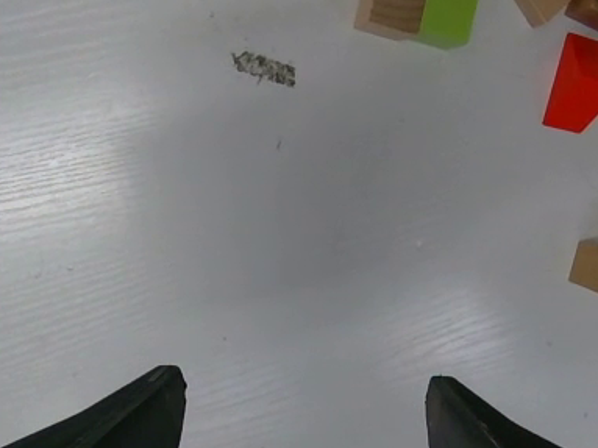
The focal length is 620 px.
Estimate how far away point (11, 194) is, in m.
0.285
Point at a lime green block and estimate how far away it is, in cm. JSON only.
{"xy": [453, 0], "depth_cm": 28.0}
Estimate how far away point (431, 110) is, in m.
0.317
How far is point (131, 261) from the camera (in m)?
0.306
